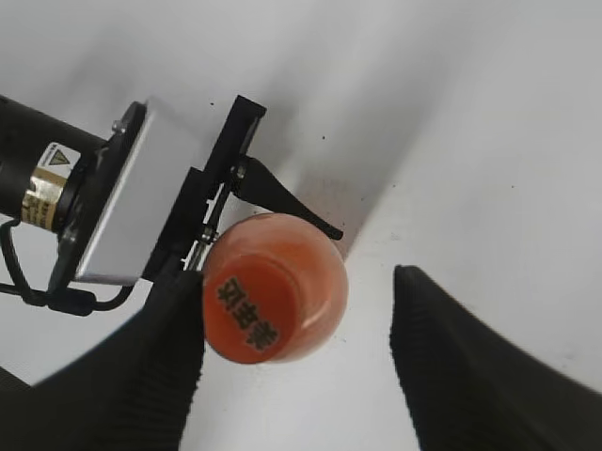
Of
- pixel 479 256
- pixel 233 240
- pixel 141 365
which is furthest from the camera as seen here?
pixel 479 256

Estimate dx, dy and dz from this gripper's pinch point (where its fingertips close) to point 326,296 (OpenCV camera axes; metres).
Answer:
(0.009, 0.004, 0.034)

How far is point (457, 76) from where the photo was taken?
0.364 m

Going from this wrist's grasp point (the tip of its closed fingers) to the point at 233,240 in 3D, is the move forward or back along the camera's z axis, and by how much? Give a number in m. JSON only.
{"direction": "forward", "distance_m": 0.045}

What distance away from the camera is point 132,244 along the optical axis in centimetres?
16.8

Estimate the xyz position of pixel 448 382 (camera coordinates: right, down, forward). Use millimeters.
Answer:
(26, 31, 83)

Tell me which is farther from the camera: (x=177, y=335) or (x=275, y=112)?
(x=275, y=112)

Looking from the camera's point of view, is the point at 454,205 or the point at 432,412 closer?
the point at 432,412

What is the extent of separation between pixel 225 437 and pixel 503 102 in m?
0.346

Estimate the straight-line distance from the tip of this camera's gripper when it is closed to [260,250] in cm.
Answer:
2.6

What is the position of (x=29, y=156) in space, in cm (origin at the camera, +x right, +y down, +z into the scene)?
(-12.8, -2.4, 21.7)

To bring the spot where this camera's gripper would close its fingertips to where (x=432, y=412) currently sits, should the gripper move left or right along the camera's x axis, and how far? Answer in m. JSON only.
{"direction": "right", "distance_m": 0.027}

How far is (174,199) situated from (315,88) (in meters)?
0.230

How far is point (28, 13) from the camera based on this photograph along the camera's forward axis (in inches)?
15.67

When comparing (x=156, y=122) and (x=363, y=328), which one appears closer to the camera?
(x=156, y=122)

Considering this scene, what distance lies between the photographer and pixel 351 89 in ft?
1.219

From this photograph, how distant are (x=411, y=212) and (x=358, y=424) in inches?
6.75

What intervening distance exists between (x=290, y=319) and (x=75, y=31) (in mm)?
373

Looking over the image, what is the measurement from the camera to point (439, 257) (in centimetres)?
36.2

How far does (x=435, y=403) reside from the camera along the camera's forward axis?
3.54 inches

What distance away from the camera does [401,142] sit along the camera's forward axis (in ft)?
1.205

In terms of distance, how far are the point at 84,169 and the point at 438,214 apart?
0.836 ft

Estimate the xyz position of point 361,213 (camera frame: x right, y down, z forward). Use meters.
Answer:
(0.047, 0.004, 0.369)

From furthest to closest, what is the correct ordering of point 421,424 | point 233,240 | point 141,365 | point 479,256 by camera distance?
point 479,256
point 233,240
point 421,424
point 141,365

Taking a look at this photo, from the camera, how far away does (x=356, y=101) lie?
0.371 m

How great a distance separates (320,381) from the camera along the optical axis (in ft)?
1.210

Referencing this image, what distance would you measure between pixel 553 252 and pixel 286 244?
11.04 inches
